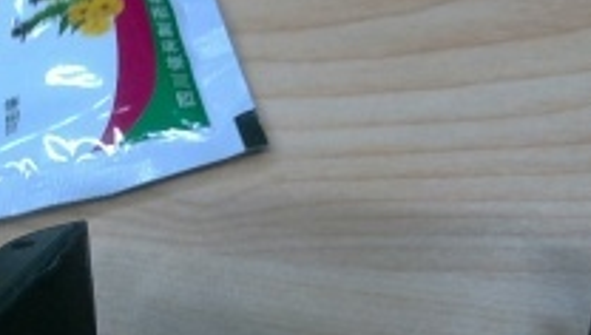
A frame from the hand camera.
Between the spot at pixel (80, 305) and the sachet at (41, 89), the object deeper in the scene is the sachet at (41, 89).
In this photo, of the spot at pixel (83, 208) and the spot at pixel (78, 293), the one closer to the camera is the spot at pixel (78, 293).
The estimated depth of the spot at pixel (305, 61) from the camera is 5.6in.
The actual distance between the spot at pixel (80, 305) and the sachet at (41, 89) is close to 2.7in.
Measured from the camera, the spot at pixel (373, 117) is 5.2in away.
